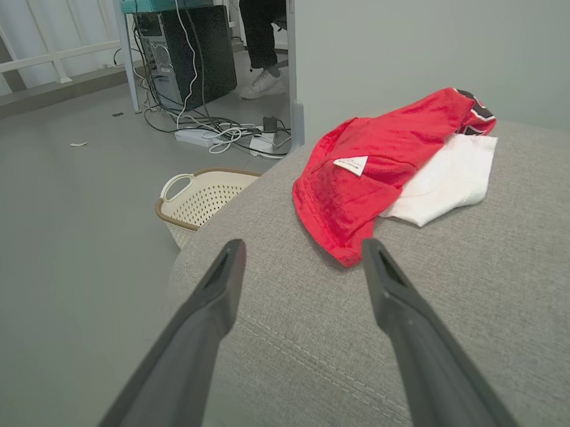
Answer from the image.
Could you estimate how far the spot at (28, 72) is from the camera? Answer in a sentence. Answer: I'd say 5.9 feet.
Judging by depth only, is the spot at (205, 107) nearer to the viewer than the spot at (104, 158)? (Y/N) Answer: N
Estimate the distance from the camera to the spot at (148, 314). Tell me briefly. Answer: 2.0 feet.
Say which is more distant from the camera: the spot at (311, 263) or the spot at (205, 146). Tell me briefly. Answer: the spot at (205, 146)
